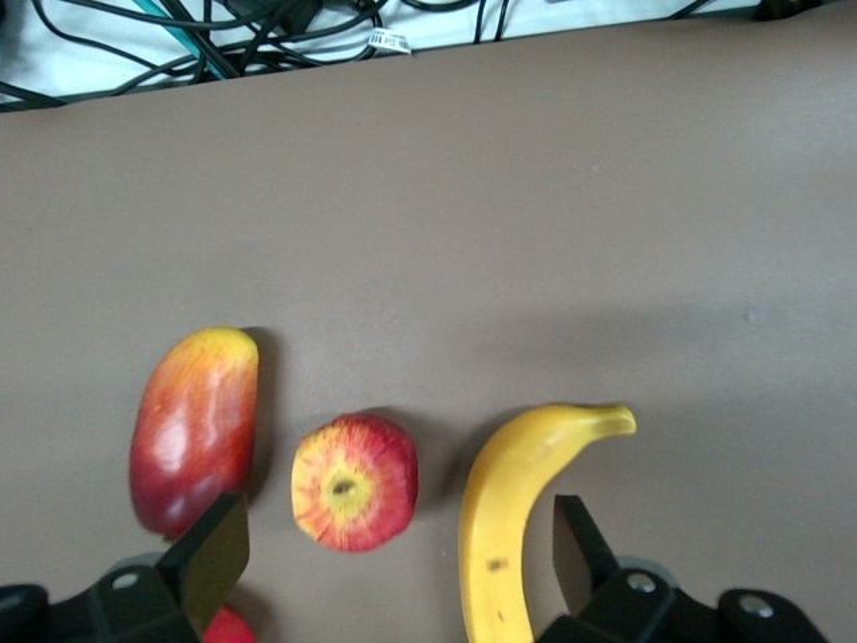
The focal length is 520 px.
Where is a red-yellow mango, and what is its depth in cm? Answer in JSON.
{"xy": [196, 429], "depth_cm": 27.6}
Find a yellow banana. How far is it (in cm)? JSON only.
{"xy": [516, 523], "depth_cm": 27.8}
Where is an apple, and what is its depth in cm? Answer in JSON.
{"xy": [356, 482], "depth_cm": 25.9}
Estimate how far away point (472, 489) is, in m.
0.287
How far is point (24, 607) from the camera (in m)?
0.095
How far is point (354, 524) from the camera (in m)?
0.257
